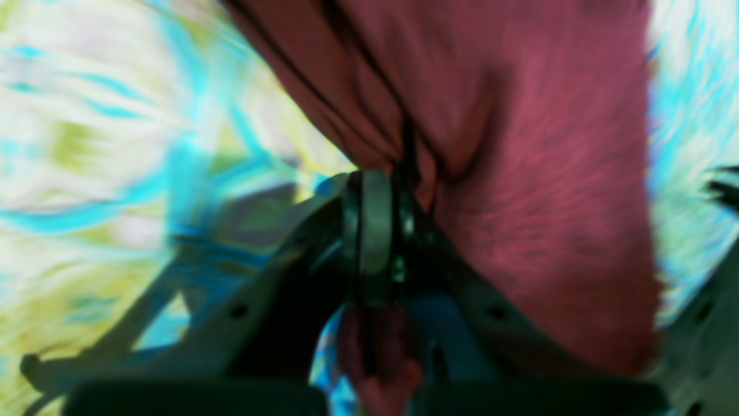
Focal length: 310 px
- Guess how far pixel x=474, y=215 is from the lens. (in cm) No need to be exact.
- roughly 15 centimeters
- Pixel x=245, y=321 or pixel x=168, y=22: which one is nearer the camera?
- pixel x=245, y=321
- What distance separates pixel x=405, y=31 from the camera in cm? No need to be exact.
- roughly 13 centimeters
